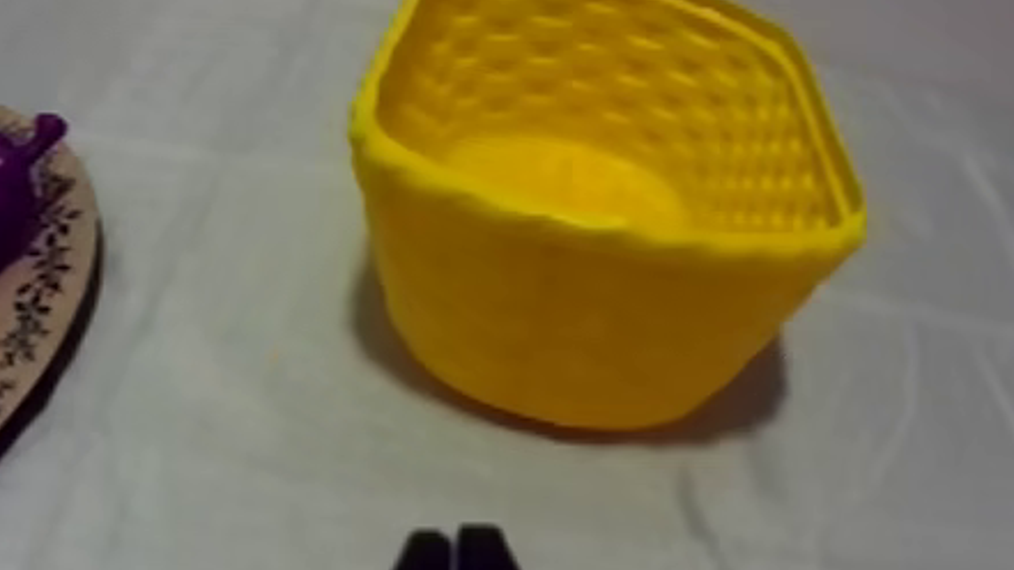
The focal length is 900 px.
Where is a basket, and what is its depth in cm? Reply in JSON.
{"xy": [582, 272], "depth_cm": 26.7}
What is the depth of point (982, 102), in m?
0.64
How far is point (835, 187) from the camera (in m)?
0.31
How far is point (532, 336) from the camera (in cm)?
29.6
